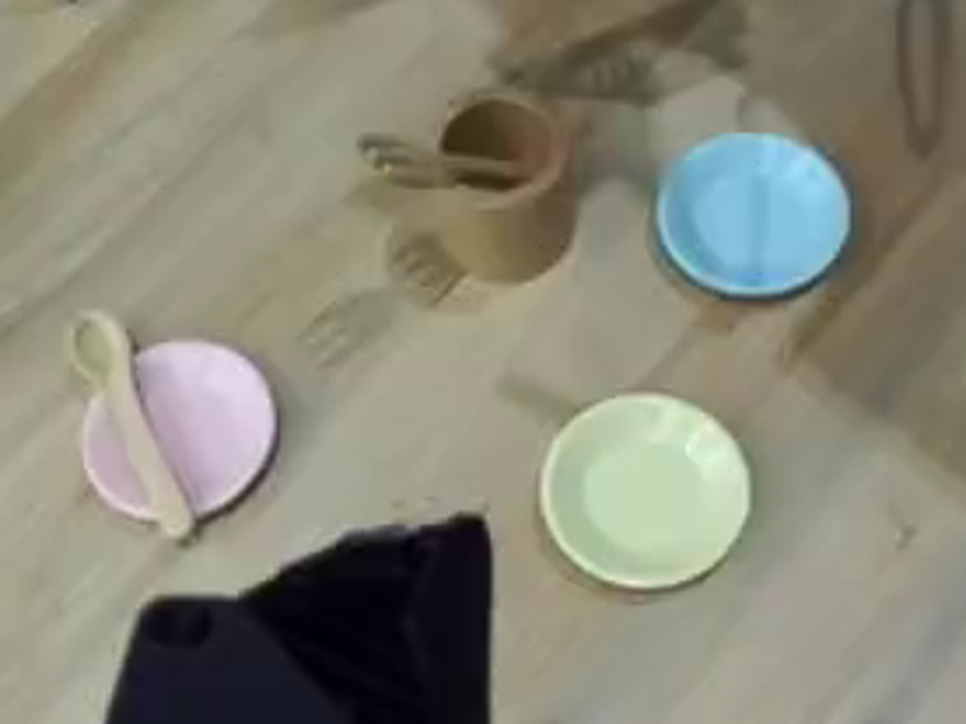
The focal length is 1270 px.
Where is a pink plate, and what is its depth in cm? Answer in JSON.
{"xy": [204, 389], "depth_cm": 52.7}
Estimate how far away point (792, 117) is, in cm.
55.9
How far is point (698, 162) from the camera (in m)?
0.542
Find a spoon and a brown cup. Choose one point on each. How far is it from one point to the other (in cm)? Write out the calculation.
Spoon: pixel (96, 337), depth ≈ 54.7 cm
Brown cup: pixel (509, 225), depth ≈ 49.6 cm
Offset in the image plane ≈ 18.1 cm
Depth offset = 54.7 - 49.6 = 5.1 cm
Distance = √(offset in the image plane² + depth offset²) = √(18.1² + 5.1²) = 18.8 cm
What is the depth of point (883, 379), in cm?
51.0
